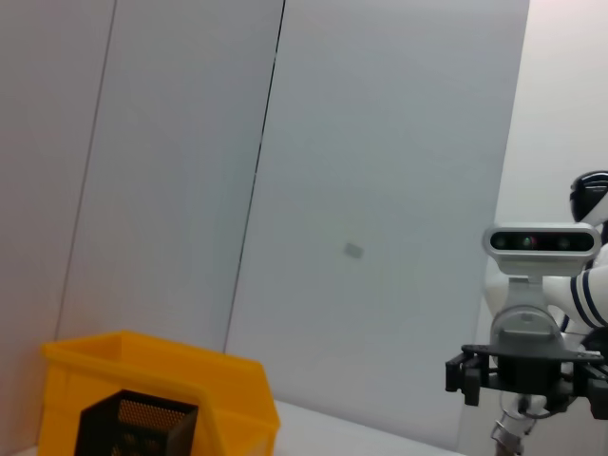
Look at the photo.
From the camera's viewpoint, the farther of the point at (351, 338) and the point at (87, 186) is the point at (351, 338).
